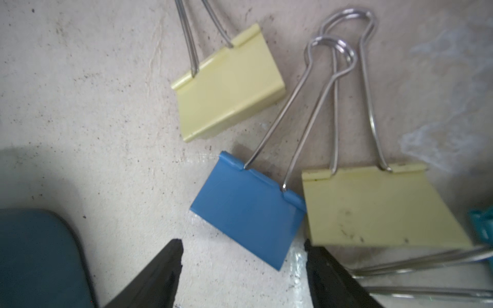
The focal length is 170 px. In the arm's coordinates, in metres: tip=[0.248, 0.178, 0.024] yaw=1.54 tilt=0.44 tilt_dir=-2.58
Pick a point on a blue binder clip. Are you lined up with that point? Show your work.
Blue binder clip: at (242, 202)
Spot straight below the gripper: (250, 237)
Gap right in the picture ≈ -0.001 m
Gap up in the picture ≈ 0.027 m
Picture right, in the arm's axes = (cos(yaw), sin(yaw)) = (cos(1.54), sin(1.54)) = (0.031, 1.000)
Picture up, in the arm's axes = (-sin(yaw), cos(yaw)) = (-1.000, 0.031)
Move = gap right × picture right + gap up × picture up = -0.001 × (0.031, 1.000) + 0.027 × (-1.000, 0.031) = (-0.027, 0.000) m
Goal = tip + move = (0.248, 0.178) + (-0.027, 0.000) = (0.221, 0.178) m
Length of the move = √((-0.027)² + 0.000²) = 0.027 m
Lined up (within 0.02 m)? 0.027 ≥ 0.02, so no
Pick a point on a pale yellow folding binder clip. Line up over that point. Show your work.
Pale yellow folding binder clip: at (237, 85)
Spot straight below the gripper: (250, 237)
Gap right in the picture ≈ -0.001 m
Gap up in the picture ≈ 0.081 m
Picture right, in the arm's axes = (cos(yaw), sin(yaw)) = (cos(1.54), sin(1.54)) = (0.031, 1.000)
Picture up, in the arm's axes = (-sin(yaw), cos(yaw)) = (-1.000, 0.031)
Move = gap right × picture right + gap up × picture up = -0.001 × (0.031, 1.000) + 0.081 × (-1.000, 0.031) = (-0.081, 0.002) m
Goal = tip + move = (0.248, 0.178) + (-0.081, 0.002) = (0.167, 0.180) m
Length of the move = √((-0.081)² + 0.002²) = 0.081 m
Lined up to begin with (within 0.02 m)? 0.081 ≥ 0.02, so no
